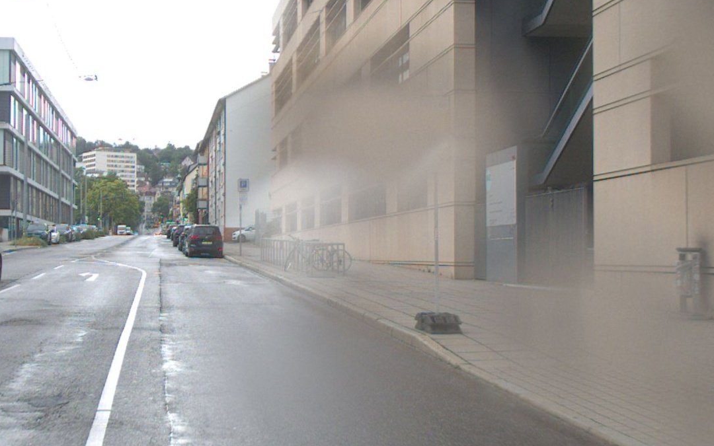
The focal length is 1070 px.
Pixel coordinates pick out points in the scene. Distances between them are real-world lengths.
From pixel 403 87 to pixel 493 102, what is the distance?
4859 millimetres

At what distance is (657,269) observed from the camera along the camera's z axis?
18209 mm

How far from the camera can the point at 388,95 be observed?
38814 mm

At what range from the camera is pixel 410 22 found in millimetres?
35649

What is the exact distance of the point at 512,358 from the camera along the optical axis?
1224 cm

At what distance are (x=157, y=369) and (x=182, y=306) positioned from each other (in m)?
8.50

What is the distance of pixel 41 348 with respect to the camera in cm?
1296

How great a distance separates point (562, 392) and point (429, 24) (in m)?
24.2

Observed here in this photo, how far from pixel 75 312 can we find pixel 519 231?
38.7 feet

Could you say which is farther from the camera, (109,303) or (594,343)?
(109,303)

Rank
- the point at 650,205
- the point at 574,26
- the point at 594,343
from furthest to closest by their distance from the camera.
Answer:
the point at 574,26, the point at 650,205, the point at 594,343

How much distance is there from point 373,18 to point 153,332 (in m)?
28.1

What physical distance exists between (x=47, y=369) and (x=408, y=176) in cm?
2678

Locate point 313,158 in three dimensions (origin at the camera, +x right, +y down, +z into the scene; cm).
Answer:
(-237, -329, 5753)

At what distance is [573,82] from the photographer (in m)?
32.9

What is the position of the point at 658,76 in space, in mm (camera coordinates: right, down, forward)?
(5022, -2338, 18419)

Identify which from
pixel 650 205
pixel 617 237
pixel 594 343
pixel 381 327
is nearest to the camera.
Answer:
pixel 594 343

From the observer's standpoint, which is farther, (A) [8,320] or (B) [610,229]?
(B) [610,229]

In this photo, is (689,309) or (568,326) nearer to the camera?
(568,326)

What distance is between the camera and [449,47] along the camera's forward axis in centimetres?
3086

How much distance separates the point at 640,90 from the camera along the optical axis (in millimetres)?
18854

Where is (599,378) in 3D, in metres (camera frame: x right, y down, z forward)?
(2.41, 1.48, 10.88)

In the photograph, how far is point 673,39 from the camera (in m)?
17.6
